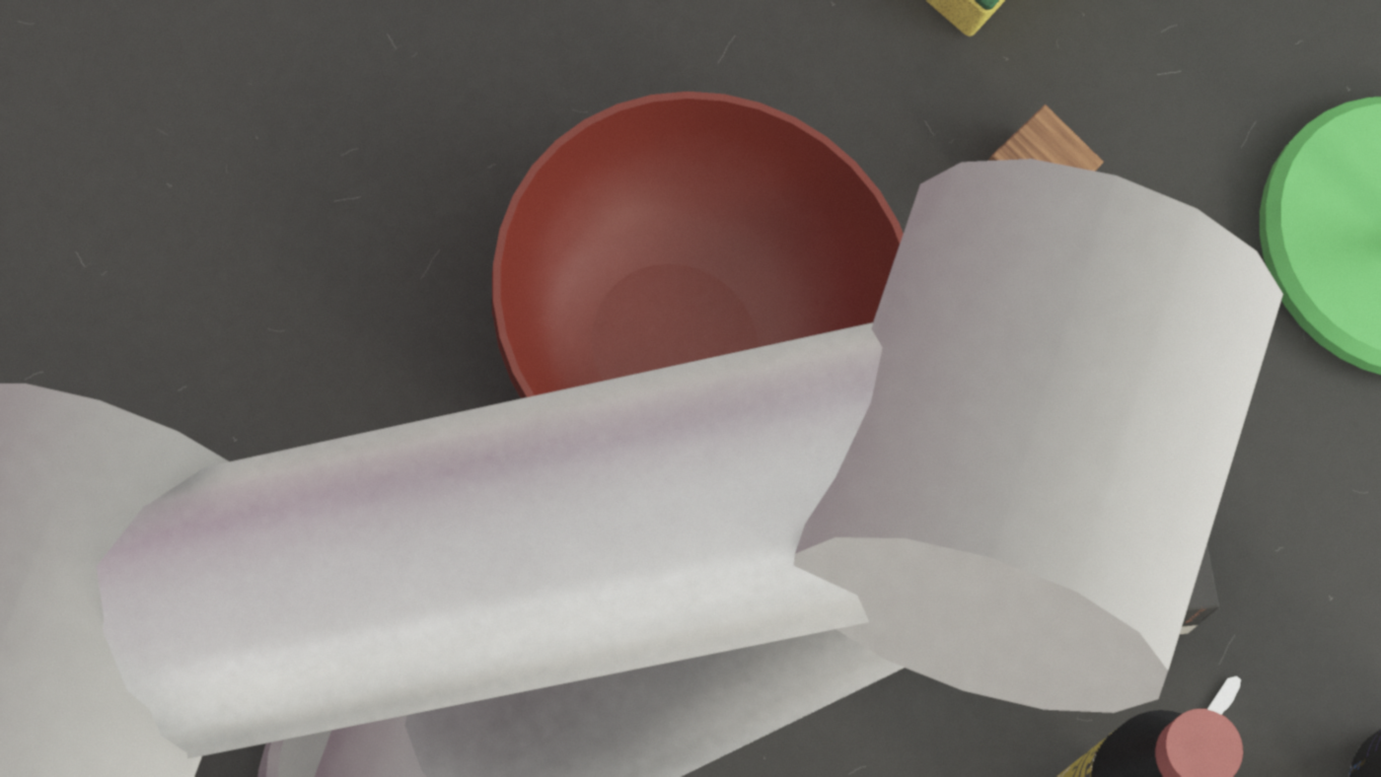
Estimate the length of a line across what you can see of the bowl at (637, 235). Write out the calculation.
True span ≈ 15.9 cm
Edges: (493, 267), (874, 184)
Span in pixels = √((874 - 493)² + (267 - 184)²) = 390 px
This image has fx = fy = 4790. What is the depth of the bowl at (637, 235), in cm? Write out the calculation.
Distance = focal length × true span / span in pixels = 4790 × 15.9 / 390 = 195.3 cm
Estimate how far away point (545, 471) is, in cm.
134.3
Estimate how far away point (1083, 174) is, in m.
1.321
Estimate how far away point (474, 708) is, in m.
1.667
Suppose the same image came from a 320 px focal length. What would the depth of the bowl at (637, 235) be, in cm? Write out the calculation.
Distance = focal length × true span / span in pixels = 320 × 15.9 / 390 = 13.0 cm
